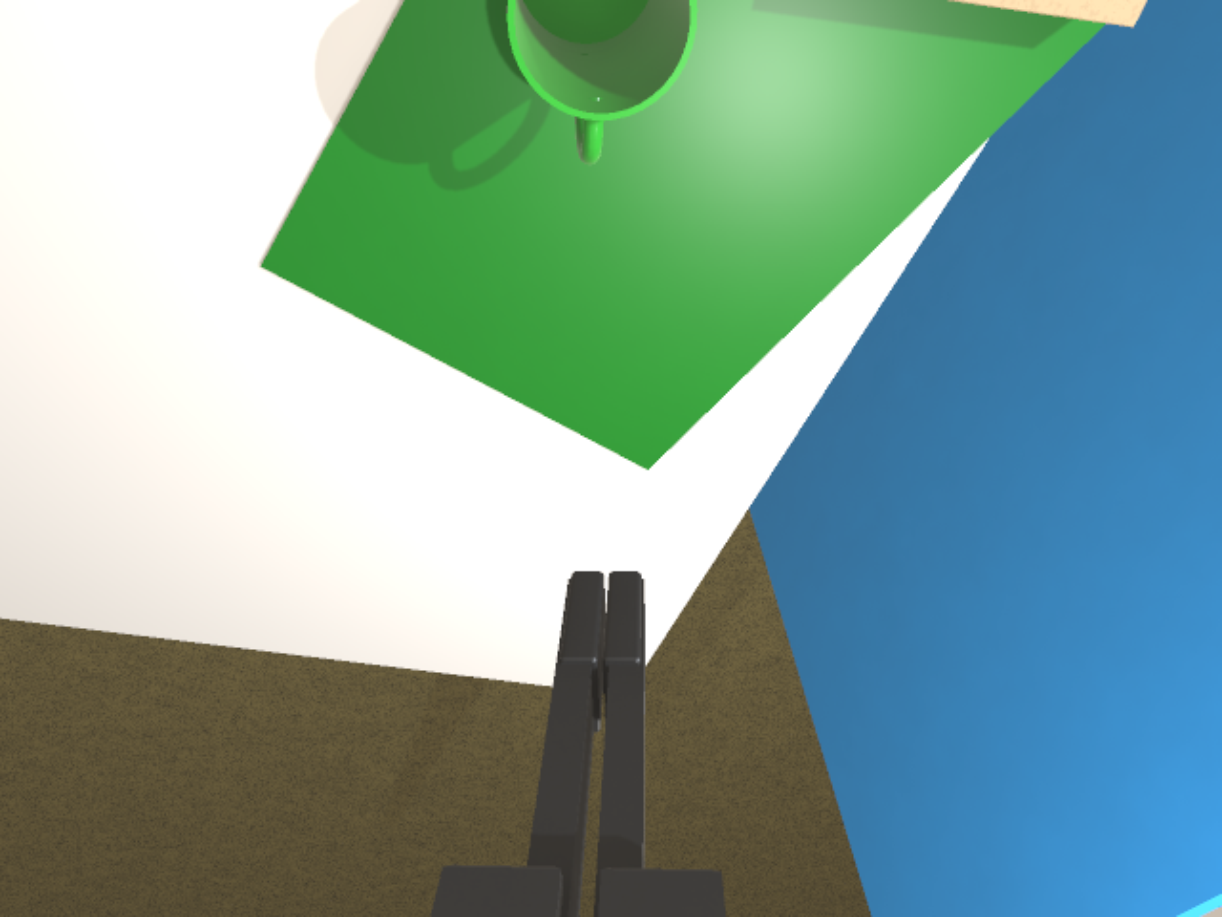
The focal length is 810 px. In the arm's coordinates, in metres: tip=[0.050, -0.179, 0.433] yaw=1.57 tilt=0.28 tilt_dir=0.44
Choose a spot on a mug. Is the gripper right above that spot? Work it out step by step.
Mug: pixel (600, 56)
Where the gripper would land: (552, 84)
Gap right in the picture ≈ 0.026 m
Gap up in the picture ≈ 0.021 m
Picture right, in the arm's axes = (cos(yaw), sin(yaw)) = (cos(1.57), sin(1.57)) = (0.001, 1.000)
Picture up, in the arm's axes = (-sin(yaw), cos(yaw)) = (-1.000, 0.001)
Move = gap right × picture right + gap up × picture up = 0.026 × (0.001, 1.000) + 0.021 × (-1.000, 0.001) = (-0.021, 0.026) m
New position = tip + move = (0.050, -0.179) + (-0.021, 0.026) = (0.029, -0.153) m
Length of the move = √((-0.021)² + 0.026²) = 0.033 m
Lined up (within 0.02 m)? 0.033 ≥ 0.02, so no
